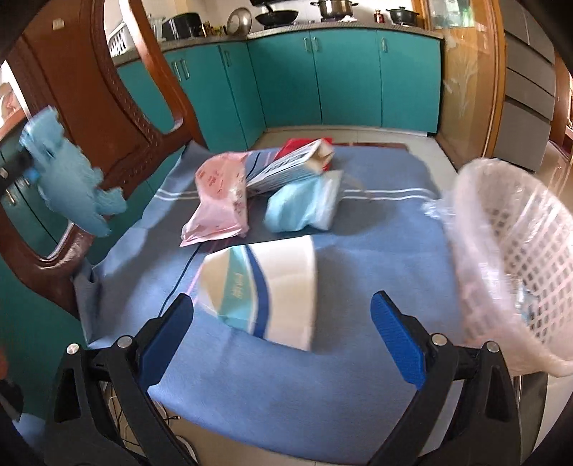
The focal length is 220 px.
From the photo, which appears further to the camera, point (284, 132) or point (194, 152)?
point (284, 132)

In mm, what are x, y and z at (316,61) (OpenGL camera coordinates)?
(202, 1061, -1051)

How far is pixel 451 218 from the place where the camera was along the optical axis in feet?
0.547

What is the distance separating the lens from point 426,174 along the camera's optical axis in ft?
0.818

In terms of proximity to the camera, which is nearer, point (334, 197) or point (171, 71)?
point (334, 197)

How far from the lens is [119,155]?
23.7cm

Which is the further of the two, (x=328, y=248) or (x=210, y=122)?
(x=210, y=122)

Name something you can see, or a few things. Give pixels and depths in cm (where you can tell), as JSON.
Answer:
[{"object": "pink bag", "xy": [222, 201], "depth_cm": 20.0}, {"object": "red wrapper", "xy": [301, 143]}, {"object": "light blue pack", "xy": [304, 208], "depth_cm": 20.2}, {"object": "white carton", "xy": [290, 169], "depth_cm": 19.3}, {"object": "white lined basket", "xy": [512, 251]}, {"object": "blue tablecloth", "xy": [358, 233], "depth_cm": 20.6}]

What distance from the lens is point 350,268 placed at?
0.596 feet

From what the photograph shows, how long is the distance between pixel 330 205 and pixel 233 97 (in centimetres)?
115.9

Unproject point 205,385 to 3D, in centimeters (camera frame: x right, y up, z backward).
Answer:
(-5.9, -11.6, -12.9)

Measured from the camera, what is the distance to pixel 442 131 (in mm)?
1063

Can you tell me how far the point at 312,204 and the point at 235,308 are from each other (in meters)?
0.111

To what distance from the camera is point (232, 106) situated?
41.19 inches

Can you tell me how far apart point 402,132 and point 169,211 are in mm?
1515

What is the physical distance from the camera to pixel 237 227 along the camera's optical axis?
0.200m

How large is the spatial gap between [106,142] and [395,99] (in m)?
1.493

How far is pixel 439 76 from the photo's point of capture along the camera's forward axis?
0.848 m
